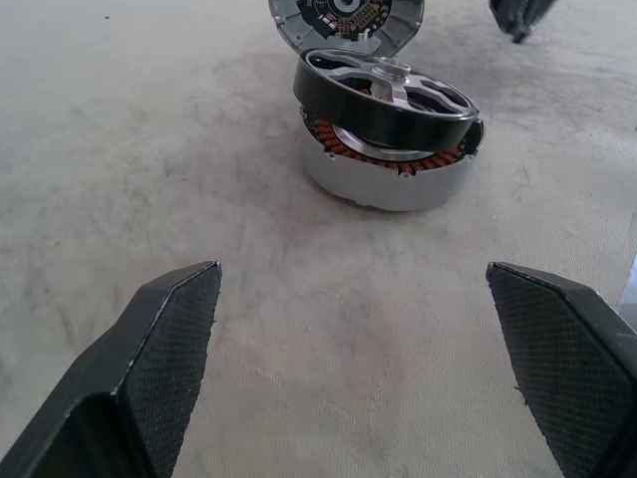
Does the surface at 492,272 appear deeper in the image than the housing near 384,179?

No.

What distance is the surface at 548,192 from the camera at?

20.4 centimetres.

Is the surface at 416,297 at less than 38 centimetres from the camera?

Yes.

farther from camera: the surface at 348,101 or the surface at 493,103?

The surface at 493,103.

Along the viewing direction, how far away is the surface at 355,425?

12.5 centimetres.

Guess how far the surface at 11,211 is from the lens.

17.9 centimetres.

